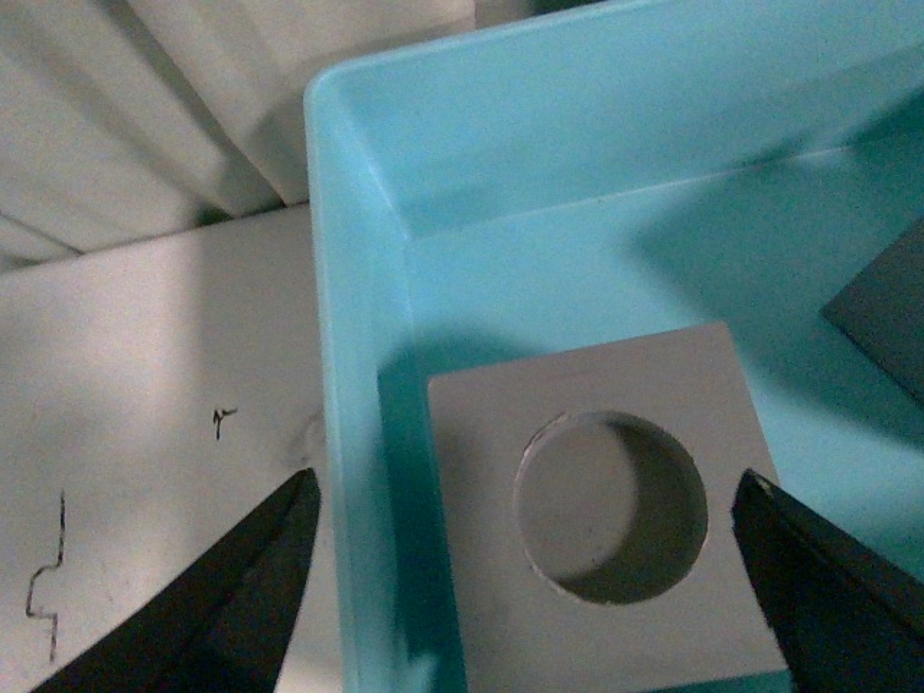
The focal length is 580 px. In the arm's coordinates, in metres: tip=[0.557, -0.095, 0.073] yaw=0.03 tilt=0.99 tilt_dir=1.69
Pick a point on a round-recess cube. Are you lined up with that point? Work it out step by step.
Round-recess cube: pixel (608, 510)
Spot straight below the gripper: (519, 533)
Offset right in the image ≈ 0.025 m
Offset up in the image ≈ 0.007 m
Image right, in the arm's axes = (cos(yaw), sin(yaw)) = (cos(0.03), sin(0.03)) = (1.000, 0.030)
Image up, in the arm's axes = (-sin(yaw), cos(yaw)) = (-0.030, 1.000)
Move = offset right × image right + offset up × image up = 0.025 × (1.000, 0.030) + 0.007 × (-0.030, 1.000) = (0.025, 0.008) m
Goal = tip + move = (0.557, -0.095) + (0.025, 0.008) = (0.582, -0.087) m
Distance to move = √(0.025² + 0.008²) = 0.026 m
Lined up (within 0.02 m)? 0.026 ≥ 0.02, so no
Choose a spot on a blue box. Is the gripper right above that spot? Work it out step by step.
Blue box: pixel (354, 331)
Spot straight below the gripper: (519, 533)
Offset right in the image ≈ -0.049 m
Offset up in the image ≈ 0.062 m
Image right, in the arm's axes = (cos(yaw), sin(yaw)) = (cos(0.03), sin(0.03)) = (1.000, 0.030)
Image up, in the arm's axes = (-sin(yaw), cos(yaw)) = (-0.030, 1.000)
Move = offset right × image right + offset up × image up = -0.049 × (1.000, 0.030) + 0.062 × (-0.030, 1.000) = (-0.051, 0.061) m
Goal = tip + move = (0.557, -0.095) + (-0.051, 0.061) = (0.506, -0.034) m
Distance to move = √((-0.051)² + 0.061²) = 0.080 m
Lined up (within 0.02 m)? 0.080 ≥ 0.02, so no
